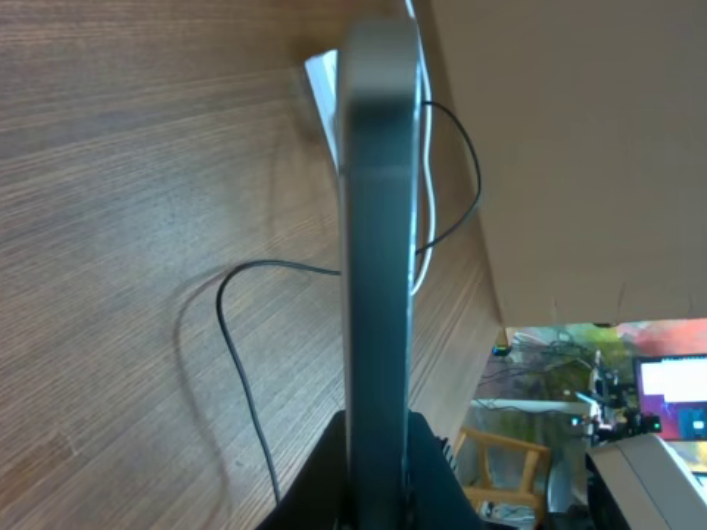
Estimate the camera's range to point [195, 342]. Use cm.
Maybe 34.7 centimetres.
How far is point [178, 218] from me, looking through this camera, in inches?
Its depth is about 13.6 inches.
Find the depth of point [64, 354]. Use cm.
Its depth is about 27.5 centimetres.
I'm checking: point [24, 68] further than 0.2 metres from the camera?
Yes.
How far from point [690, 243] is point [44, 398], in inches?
Close to 34.0 inches.
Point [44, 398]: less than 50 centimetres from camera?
Yes.
